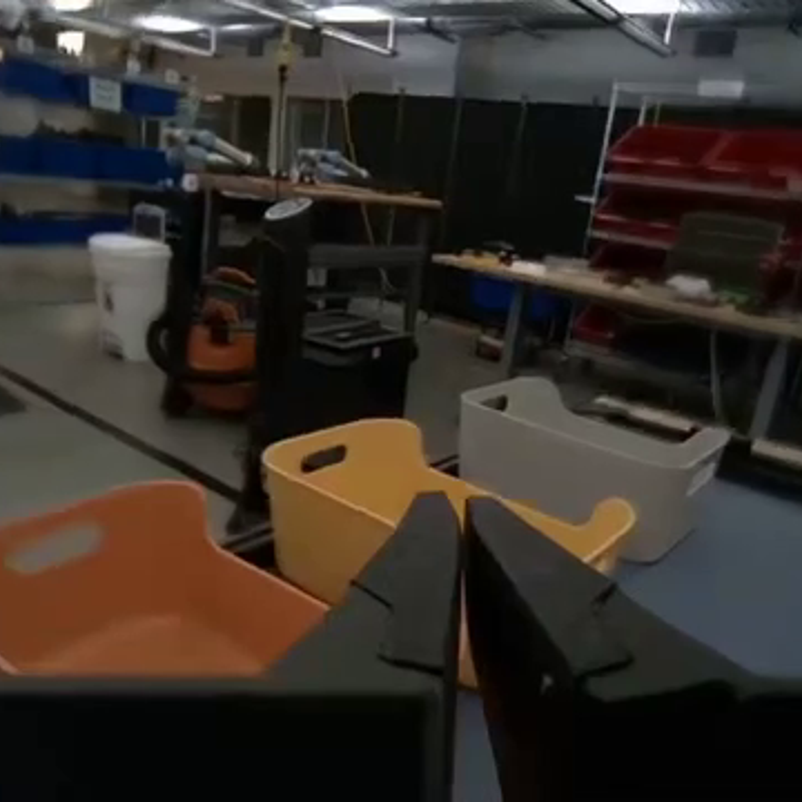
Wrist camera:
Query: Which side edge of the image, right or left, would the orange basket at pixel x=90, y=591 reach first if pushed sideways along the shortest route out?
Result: left
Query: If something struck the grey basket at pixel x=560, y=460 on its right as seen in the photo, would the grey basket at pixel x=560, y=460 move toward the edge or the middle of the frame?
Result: the middle
